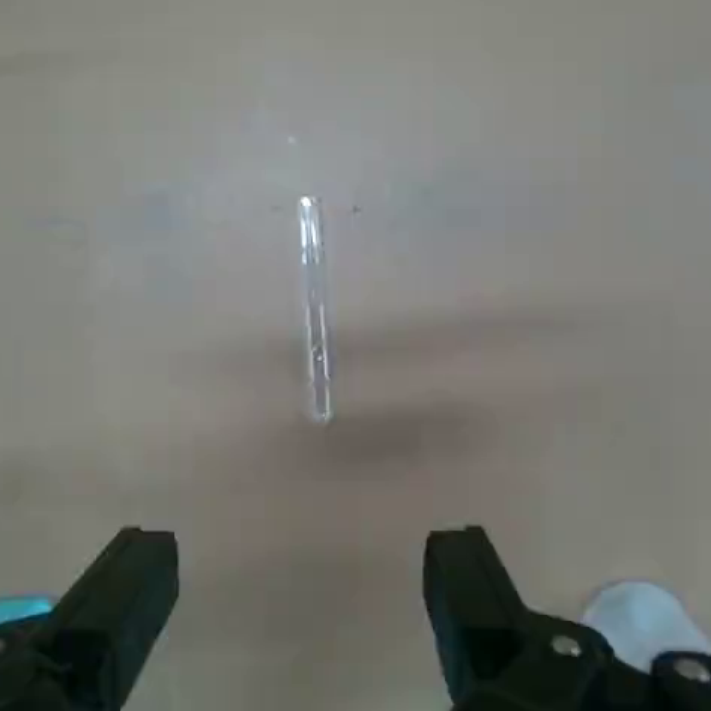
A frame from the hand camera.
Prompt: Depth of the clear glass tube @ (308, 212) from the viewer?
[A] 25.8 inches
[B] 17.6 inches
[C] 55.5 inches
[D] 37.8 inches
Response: [B] 17.6 inches

